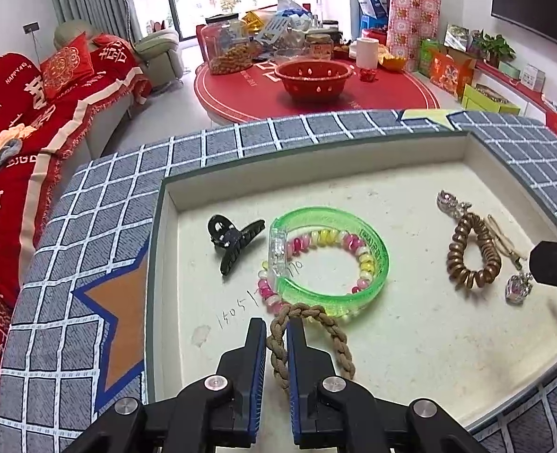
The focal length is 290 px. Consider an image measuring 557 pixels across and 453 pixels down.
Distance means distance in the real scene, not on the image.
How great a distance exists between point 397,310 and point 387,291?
0.045ft

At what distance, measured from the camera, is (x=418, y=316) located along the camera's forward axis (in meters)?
0.150

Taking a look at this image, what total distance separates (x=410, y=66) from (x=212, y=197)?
8.354ft

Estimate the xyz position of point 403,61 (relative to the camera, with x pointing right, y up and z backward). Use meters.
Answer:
(0.396, 0.539, -0.773)

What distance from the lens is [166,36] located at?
191.9 cm

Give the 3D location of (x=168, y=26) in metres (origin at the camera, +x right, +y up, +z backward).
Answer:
(-1.594, 2.993, -3.349)

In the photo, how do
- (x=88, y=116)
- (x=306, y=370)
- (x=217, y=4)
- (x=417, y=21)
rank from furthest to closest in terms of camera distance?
(x=217, y=4) → (x=417, y=21) → (x=88, y=116) → (x=306, y=370)

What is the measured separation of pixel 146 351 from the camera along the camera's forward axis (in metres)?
0.119

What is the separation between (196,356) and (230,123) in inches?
22.41

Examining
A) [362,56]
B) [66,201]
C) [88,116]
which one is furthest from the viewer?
[88,116]

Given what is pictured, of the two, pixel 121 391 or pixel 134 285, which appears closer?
pixel 121 391

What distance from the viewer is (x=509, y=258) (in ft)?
0.556

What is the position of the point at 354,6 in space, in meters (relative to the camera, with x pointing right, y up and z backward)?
(0.802, 2.385, -2.414)

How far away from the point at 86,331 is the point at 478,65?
2.447 meters

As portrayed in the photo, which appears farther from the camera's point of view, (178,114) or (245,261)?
(178,114)

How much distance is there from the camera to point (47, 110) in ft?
3.418

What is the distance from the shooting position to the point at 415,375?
127 mm

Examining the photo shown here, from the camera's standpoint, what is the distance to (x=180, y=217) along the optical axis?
0.227m

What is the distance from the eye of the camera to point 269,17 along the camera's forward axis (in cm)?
109.1

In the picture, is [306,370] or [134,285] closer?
[306,370]

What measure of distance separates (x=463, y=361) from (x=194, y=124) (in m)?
1.723

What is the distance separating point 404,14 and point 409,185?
7.912ft

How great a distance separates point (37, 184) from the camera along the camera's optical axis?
0.681m
